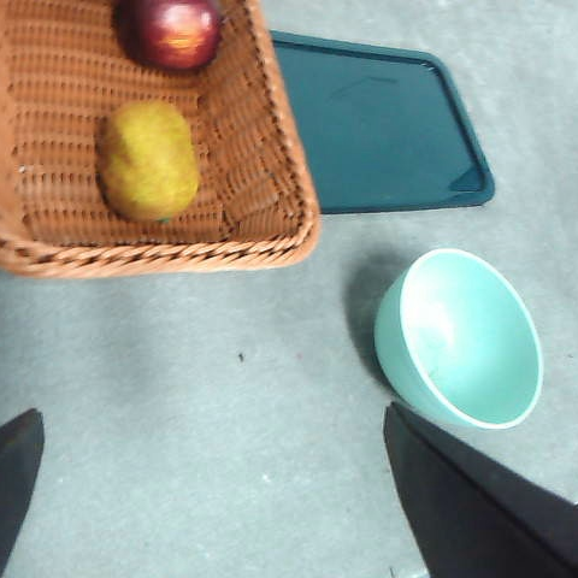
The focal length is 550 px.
How much reach is still needed along the approach axis to get level with the dark red apple? I need it in centimeters. Answer in a sentence.
=> Along the gripper's pointing direction, the dark red apple lies ahead of the fingertips by 27cm.
What lateral offset do the fingertips have to make up to be aligned with the dark red apple? I need it in centimeters. Answer in a sentence.
=> The lateral shift required before the jaws line up with the dark red apple is 3cm to the left.
gripper axis vs the yellowish-brown fruit: inside 2.2cm? Write 1 for yes and 0 for no.
=> 0
What is the lateral distance, with direction, from the gripper tips to the basket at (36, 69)? I need it in centimeters. Answer in a sentence.
=> I need to move sideways to line up with the basket, and the move is 11cm to the left.
Determine if the end effector, advanced 50cm along its pointing direction, would still be short of the yellowish-brown fruit. Write 1 for yes and 0 for no.
=> 0
